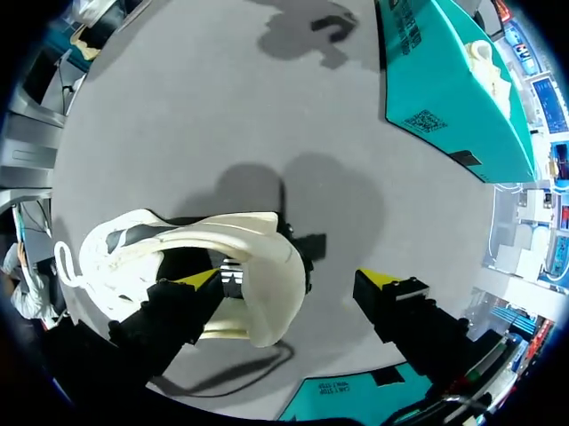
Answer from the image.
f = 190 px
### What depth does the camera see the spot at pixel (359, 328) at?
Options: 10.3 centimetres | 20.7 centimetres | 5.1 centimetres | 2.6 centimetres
20.7 centimetres

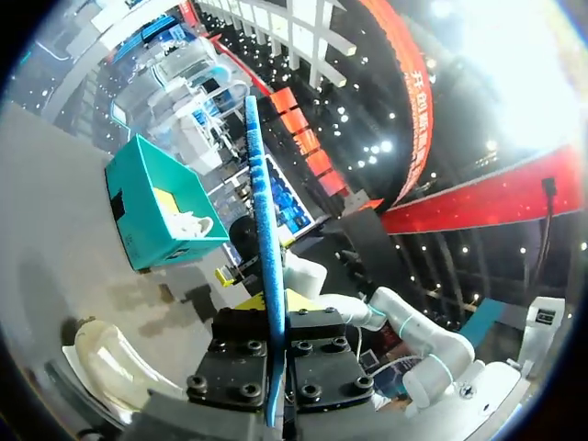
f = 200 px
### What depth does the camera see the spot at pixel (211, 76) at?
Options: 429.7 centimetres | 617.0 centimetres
429.7 centimetres

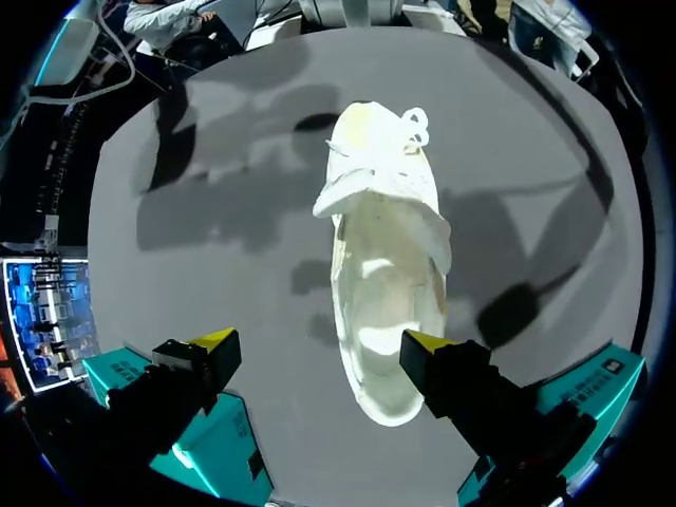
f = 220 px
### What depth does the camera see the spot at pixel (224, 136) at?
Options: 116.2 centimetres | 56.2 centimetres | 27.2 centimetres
27.2 centimetres

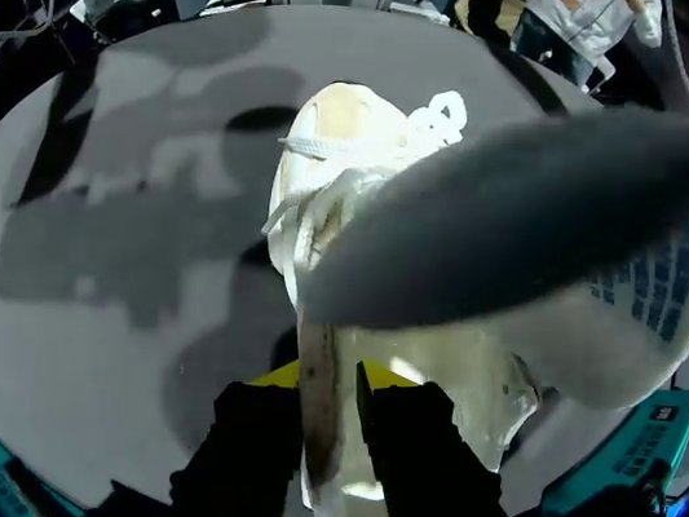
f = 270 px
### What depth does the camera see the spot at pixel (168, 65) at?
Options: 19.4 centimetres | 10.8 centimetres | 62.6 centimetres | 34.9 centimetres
19.4 centimetres

